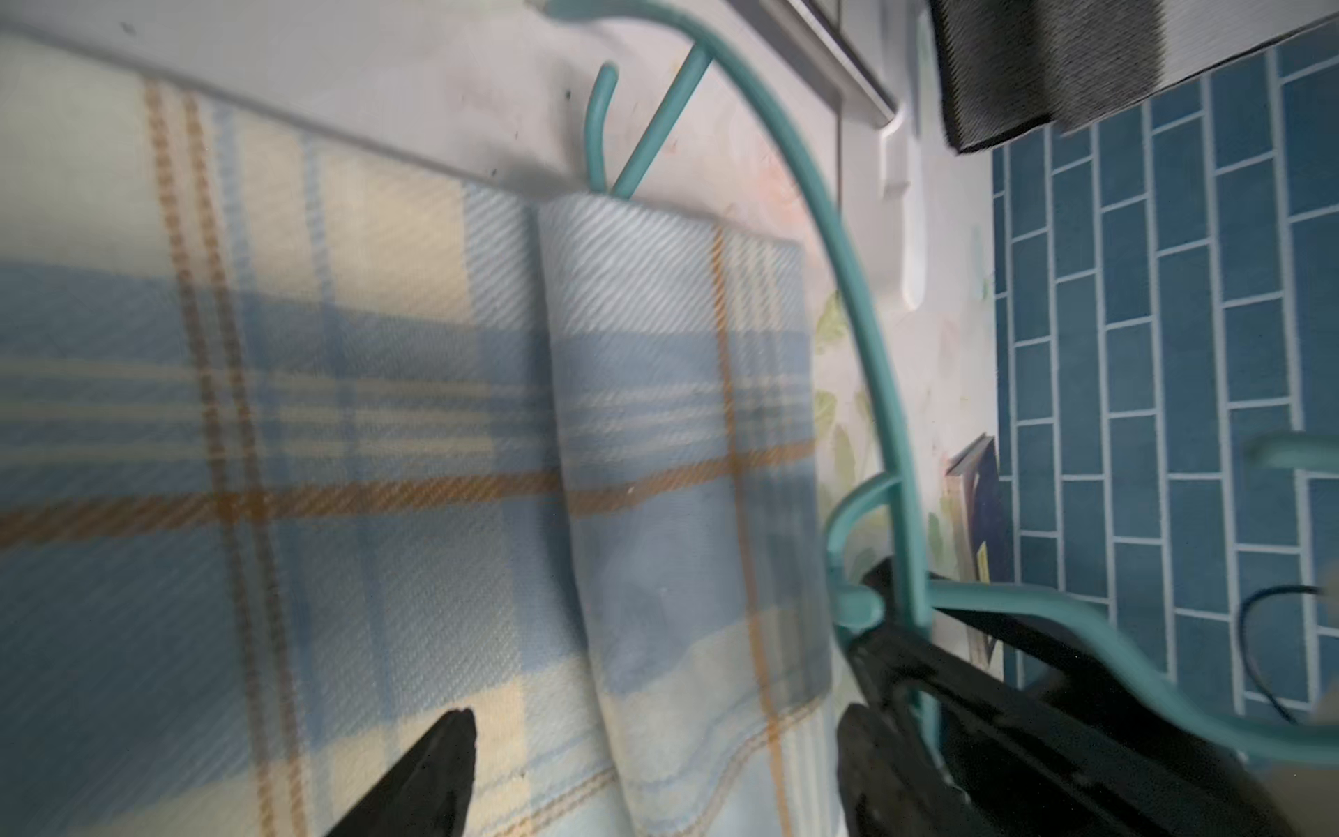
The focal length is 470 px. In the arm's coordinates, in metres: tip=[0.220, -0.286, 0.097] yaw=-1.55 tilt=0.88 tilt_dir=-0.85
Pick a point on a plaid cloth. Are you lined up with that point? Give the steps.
Plaid cloth: pixel (406, 425)
Where the gripper would land if lowered straight down: (513, 637)
Offset right in the image ~ -0.032 m
Offset up in the image ~ 0.059 m
Image right, in the arm's axes = (cos(yaw), sin(yaw)) = (cos(-1.55), sin(-1.55)) = (0.021, -1.000)
Image up, in the arm's axes = (-sin(yaw), cos(yaw)) = (1.000, 0.021)
Move = offset right * image right + offset up * image up = -0.032 * (0.021, -1.000) + 0.059 * (1.000, 0.021) = (0.058, 0.033) m
Goal = tip + move = (0.220, -0.286) + (0.058, 0.033) = (0.278, -0.253) m
Length of the move = sqrt(0.058**2 + 0.033**2) = 0.067 m
Lined up (within 0.02 m)? 0.067 >= 0.02, so no
